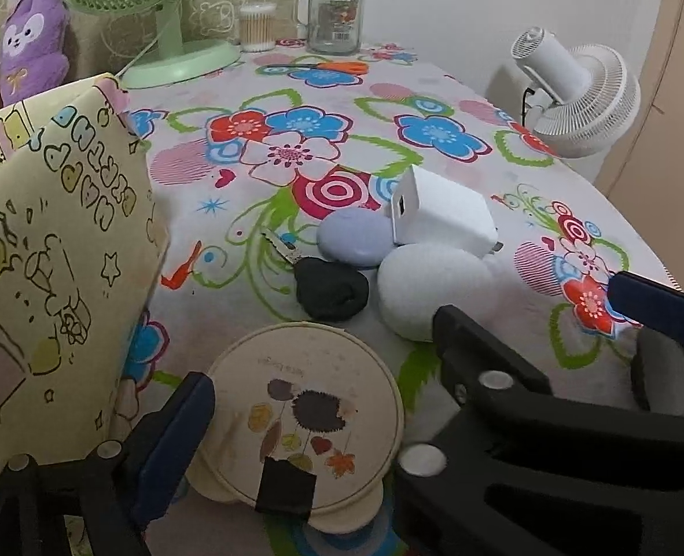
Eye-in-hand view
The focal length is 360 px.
Camera distance of the spot at (567, 220)? Tell me briefly.
=> It's roughly 21.3 centimetres from the lens.
Tell me the distance from the viewpoint to the spot at (548, 181). Tell me briefly.
=> The camera is 24.5 centimetres from the spot at (548, 181).
Which is closer to the camera if you compare the spot at (317, 185) and the spot at (116, 512)? Tell me briefly.
=> That's the spot at (116, 512).
Tell me how far into the scene the spot at (643, 335) sits, measured from the camera. Tell me briefly.
=> Roughly 12.9 centimetres from the viewpoint.
